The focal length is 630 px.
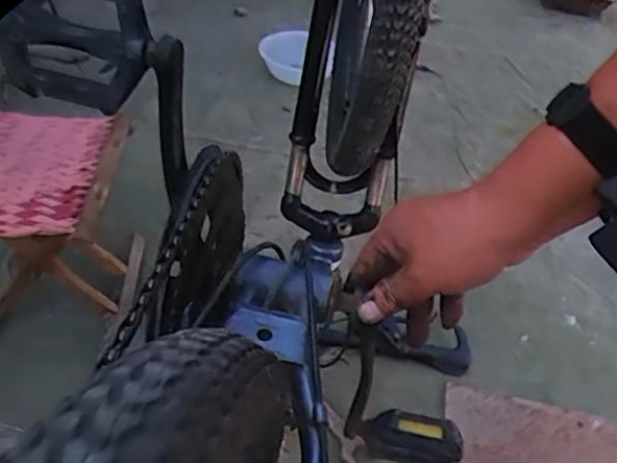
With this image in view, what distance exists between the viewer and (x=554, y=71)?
1.838 meters

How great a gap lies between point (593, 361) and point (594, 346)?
0.033 meters

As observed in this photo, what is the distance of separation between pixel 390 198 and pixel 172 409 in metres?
0.790

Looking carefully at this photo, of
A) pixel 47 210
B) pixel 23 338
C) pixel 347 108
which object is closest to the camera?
pixel 47 210

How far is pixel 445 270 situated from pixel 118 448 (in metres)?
0.297

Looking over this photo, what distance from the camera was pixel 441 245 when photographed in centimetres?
39.2

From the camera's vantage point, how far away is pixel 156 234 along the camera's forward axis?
4.218 feet

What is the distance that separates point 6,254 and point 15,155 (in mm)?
240

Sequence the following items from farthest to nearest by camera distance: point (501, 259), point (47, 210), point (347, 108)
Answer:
point (347, 108)
point (47, 210)
point (501, 259)

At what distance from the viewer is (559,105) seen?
0.367m

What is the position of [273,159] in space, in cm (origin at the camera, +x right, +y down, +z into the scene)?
(-8.8, -18.3, 159.9)

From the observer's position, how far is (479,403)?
1.057 m

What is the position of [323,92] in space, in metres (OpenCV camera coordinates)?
(0.021, -0.199, 0.907)

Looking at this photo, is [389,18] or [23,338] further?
[23,338]

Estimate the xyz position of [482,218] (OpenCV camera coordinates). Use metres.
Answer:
(0.104, -0.008, 0.386)

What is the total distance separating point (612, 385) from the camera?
3.709 ft

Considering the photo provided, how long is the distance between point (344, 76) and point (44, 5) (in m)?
0.633

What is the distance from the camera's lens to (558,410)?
1.064 meters

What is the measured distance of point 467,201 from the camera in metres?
0.392

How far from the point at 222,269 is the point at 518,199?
18.9 cm

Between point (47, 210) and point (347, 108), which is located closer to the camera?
point (47, 210)

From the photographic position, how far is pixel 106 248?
1190 mm

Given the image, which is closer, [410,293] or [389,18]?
[410,293]
